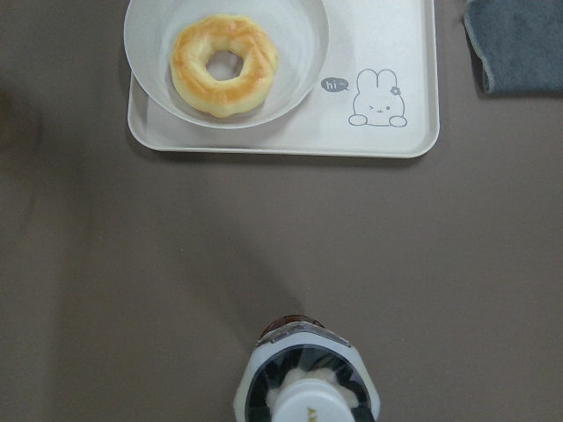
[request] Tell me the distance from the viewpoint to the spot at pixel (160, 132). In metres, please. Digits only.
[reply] 0.402
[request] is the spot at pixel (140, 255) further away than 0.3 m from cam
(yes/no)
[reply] Yes.
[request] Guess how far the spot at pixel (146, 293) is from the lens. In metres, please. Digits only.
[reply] 0.381
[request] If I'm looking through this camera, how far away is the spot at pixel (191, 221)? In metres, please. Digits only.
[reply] 0.393
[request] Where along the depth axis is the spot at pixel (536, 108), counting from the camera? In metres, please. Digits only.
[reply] 0.427
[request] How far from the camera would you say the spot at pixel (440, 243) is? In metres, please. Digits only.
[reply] 0.400
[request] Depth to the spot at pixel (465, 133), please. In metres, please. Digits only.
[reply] 0.419
